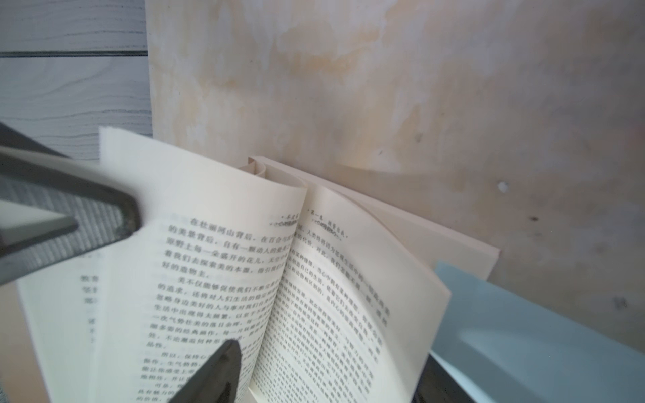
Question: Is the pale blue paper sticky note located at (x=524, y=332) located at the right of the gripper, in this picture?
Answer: Yes.

